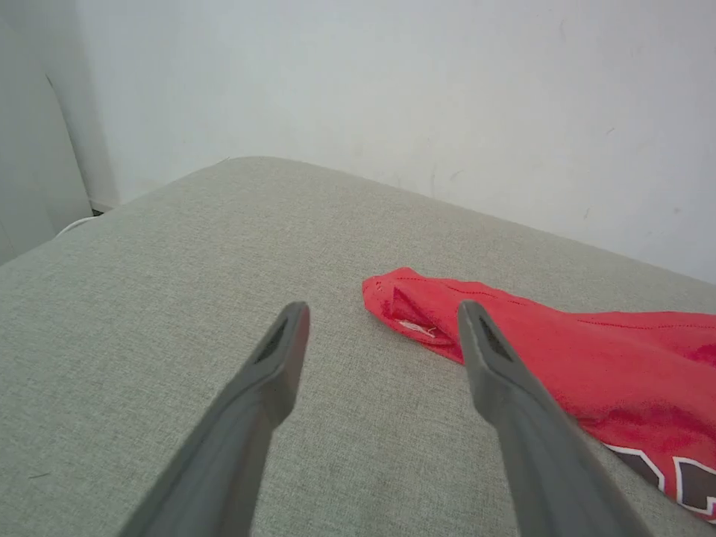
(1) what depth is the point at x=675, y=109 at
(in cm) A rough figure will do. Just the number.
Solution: 47
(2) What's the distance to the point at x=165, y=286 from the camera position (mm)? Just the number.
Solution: 286
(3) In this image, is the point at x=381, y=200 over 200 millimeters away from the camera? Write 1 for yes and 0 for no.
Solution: 1
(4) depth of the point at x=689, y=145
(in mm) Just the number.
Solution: 485
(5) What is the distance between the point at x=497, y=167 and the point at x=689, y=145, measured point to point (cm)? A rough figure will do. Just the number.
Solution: 28
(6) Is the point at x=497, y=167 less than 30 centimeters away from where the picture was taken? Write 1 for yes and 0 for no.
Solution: 0
